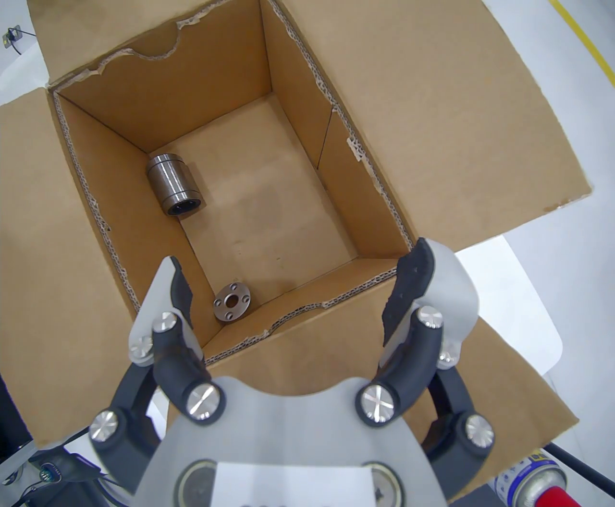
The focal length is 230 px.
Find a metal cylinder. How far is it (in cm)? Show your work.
Position in the image: (169, 176)
Edge pixels: (159, 155), (186, 212)
Size in the image = √((186 - 159)² + (212 - 155)²) = 63 px
Actual size ≈ 8.2 cm
Depth = focal length × actual size / size in the image = 230 × 8.2 / 63 = 29.9 cm
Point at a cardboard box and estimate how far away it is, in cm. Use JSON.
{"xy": [334, 134], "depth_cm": 21.9}
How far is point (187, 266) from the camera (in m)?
0.301
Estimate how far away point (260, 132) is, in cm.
34.4
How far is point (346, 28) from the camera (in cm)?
18.6
